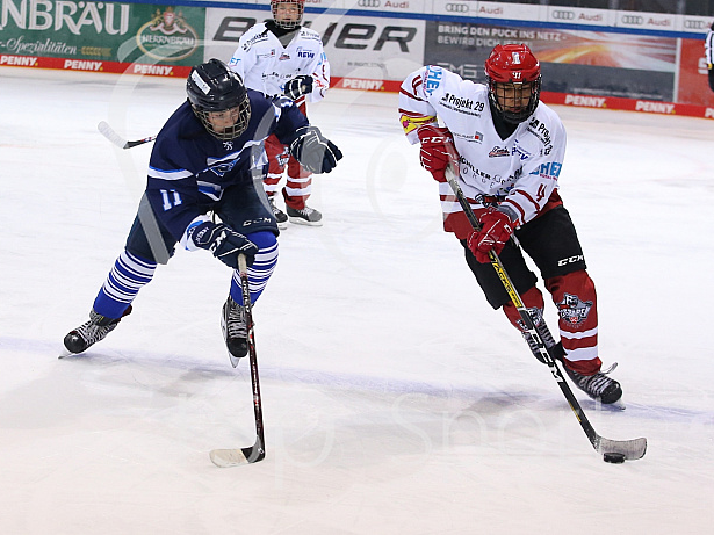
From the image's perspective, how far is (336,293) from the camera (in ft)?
26.8

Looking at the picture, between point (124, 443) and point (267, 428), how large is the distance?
49cm

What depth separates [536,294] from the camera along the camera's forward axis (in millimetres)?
6314

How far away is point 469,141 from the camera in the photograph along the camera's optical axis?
6.24 meters

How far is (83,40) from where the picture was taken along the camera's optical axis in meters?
24.5

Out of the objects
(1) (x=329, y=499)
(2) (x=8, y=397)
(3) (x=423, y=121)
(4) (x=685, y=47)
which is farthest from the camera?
(4) (x=685, y=47)

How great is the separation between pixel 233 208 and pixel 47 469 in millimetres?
1691

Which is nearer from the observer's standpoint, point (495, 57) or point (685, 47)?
point (495, 57)

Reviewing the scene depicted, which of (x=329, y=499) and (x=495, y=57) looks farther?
(x=495, y=57)

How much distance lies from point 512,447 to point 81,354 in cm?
176

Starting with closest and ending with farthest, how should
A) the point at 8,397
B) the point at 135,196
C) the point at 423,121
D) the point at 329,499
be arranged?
1. the point at 329,499
2. the point at 8,397
3. the point at 423,121
4. the point at 135,196

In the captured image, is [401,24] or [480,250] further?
[401,24]

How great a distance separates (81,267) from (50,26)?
16.4 m

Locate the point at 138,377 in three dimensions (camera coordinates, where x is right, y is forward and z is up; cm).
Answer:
(-68, 608, -34)

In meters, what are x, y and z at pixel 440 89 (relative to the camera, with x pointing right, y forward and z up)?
(0.28, 6.47, 0.59)

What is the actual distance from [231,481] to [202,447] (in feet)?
1.39

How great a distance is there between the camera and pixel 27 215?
1008cm

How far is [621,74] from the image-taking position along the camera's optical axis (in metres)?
23.0

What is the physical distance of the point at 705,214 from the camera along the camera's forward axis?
12116mm

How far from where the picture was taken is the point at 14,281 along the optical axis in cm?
791

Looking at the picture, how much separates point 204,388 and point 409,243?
4300 mm

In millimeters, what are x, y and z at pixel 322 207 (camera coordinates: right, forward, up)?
(-209, 11759, 362)

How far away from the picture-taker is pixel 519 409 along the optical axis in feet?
19.4
